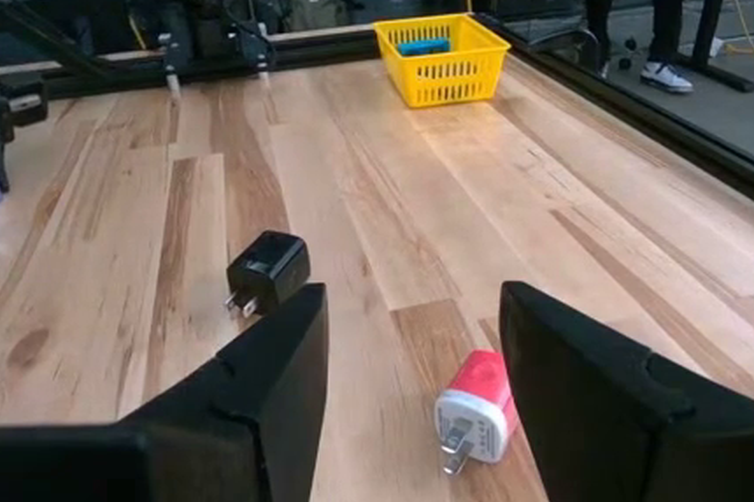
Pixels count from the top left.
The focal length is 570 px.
Input: how far ahead along the gripper direction is the red-white plug at 474,409
In meters, please.
Output: 0.083 m
Input: How far left/right must the TCP travel to sit in line with the red-white plug at 474,409, in meters?
Output: Right by 0.031 m
